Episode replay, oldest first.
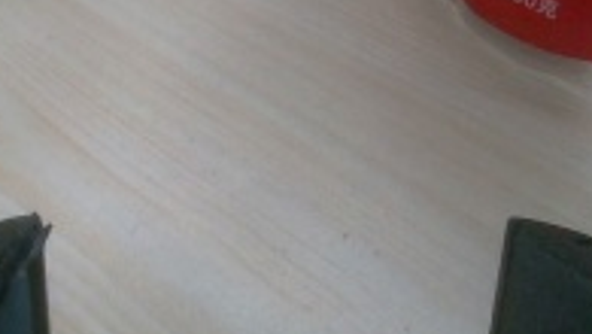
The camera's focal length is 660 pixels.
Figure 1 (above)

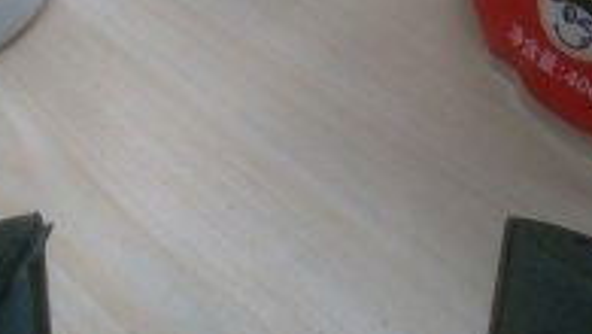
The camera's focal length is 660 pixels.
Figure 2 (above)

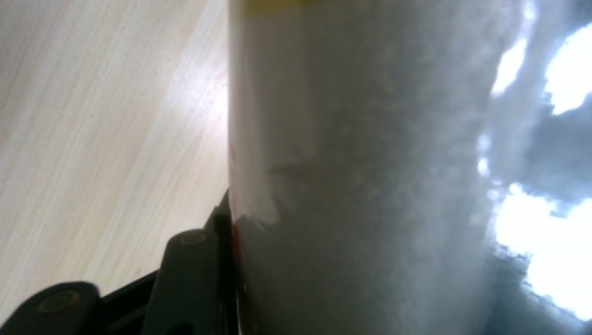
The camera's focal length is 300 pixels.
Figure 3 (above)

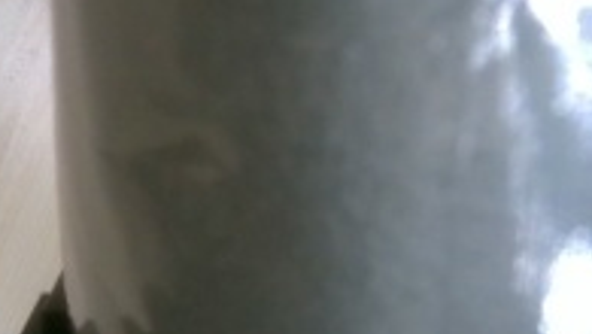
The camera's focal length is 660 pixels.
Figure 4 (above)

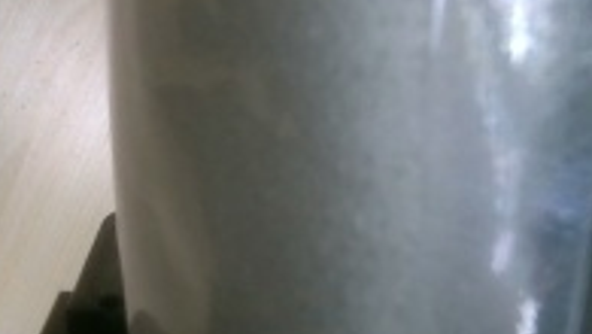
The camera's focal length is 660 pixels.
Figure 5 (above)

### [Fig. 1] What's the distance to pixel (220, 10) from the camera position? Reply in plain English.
Estimated at 0.192 m.

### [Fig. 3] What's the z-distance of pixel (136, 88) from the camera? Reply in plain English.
I'd say 0.197 m.

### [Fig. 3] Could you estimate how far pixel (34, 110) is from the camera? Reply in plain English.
That's 0.148 m.

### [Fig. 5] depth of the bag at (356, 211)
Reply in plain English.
That's 0.059 m.

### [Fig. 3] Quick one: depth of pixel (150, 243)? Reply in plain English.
That's 0.289 m.

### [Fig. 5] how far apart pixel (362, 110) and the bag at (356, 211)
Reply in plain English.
That's roughly 0.009 m.

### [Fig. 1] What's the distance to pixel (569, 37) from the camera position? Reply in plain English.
Depth: 0.164 m.

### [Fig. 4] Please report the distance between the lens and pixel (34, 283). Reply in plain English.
0.356 m, roughly.

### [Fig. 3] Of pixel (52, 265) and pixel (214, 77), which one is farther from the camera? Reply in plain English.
Pixel (214, 77) sits farther back.

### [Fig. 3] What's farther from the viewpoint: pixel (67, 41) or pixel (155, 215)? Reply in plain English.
Pixel (155, 215), by depth.

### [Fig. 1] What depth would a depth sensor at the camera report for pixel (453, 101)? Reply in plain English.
Depth: 0.176 m.

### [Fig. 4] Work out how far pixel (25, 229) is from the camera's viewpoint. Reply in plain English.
Maybe 0.325 m.

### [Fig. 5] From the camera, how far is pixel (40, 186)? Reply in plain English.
Close to 0.308 m.

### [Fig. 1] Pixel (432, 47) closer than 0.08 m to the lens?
No

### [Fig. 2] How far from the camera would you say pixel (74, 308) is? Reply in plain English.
Pixel (74, 308) sits about 0.145 m away.

